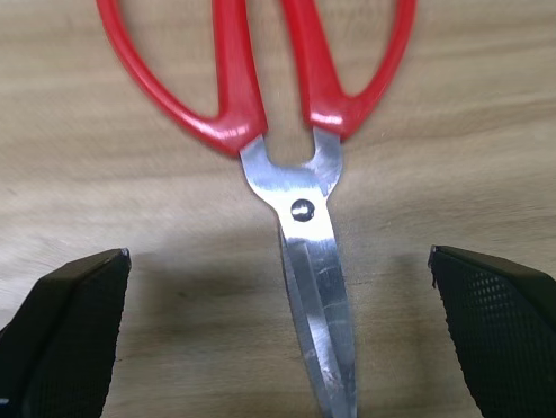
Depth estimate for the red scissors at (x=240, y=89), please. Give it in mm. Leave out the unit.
120
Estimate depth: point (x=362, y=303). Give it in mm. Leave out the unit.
117
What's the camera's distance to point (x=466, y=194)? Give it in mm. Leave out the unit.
127
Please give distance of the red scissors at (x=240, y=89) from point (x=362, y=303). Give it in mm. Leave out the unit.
65
